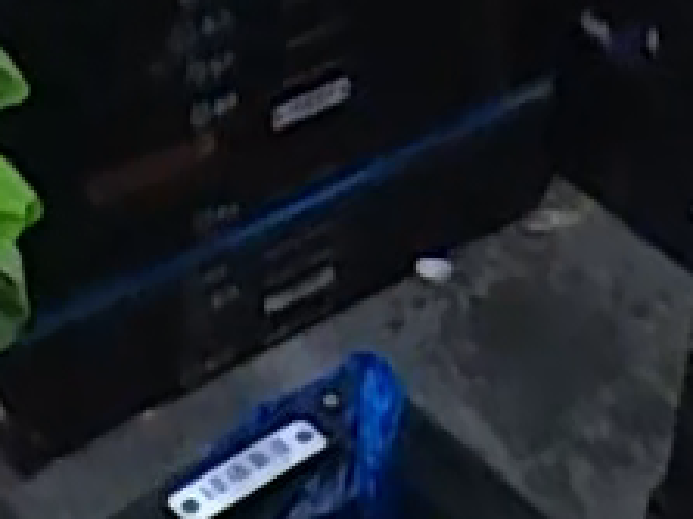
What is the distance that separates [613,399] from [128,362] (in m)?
0.423

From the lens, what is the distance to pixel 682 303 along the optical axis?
1.728m

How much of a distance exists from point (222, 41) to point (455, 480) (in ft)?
1.922

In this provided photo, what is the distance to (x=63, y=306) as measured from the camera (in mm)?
1498

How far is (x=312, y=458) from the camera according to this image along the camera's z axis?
874mm

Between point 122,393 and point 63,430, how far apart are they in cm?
5.8

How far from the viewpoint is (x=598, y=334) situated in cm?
171.0

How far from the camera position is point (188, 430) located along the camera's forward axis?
1.620m

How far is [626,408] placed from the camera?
1.679m

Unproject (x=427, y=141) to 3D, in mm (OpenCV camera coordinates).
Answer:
(68, -101, 1635)

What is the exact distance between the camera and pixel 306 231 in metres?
1.622

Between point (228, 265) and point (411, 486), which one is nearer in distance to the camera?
point (411, 486)

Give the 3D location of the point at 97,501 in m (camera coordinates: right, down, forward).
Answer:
(-0.202, 0.197, 1.548)

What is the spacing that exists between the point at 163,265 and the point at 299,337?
0.633ft

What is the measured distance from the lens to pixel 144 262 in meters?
1.516

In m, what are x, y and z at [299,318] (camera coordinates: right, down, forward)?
(-0.041, 0.051, 1.672)

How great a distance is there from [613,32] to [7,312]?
4.001 feet

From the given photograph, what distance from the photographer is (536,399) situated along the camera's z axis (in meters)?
1.669

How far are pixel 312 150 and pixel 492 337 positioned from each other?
264 mm
